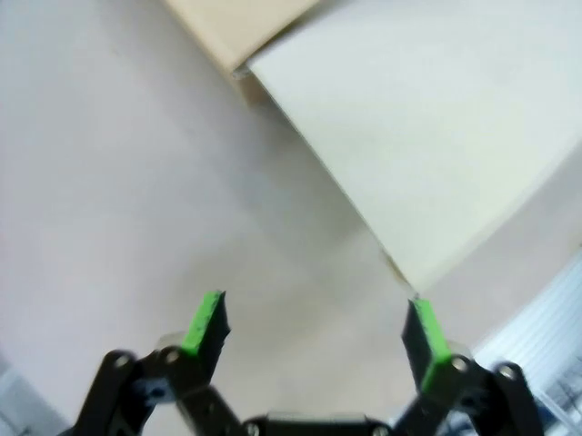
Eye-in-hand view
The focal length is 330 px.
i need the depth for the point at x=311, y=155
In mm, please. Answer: Approx. 242mm.
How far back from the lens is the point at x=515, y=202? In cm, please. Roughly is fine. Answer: Approx. 14cm.
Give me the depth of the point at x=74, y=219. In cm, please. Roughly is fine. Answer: Approx. 23cm.
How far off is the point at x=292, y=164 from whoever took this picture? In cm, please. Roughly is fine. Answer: Approx. 24cm.
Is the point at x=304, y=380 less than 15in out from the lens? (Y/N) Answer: Y.
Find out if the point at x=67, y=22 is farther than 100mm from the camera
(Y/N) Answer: Y.
